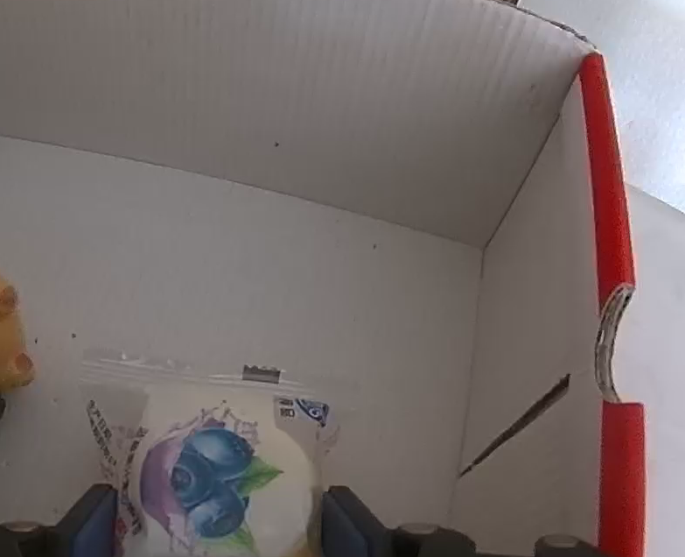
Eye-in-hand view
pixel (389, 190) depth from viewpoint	25.5 centimetres
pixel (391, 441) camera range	21.8 centimetres
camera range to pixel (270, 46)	20.9 centimetres
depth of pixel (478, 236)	26.4 centimetres
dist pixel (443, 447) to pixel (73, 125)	19.3 centimetres
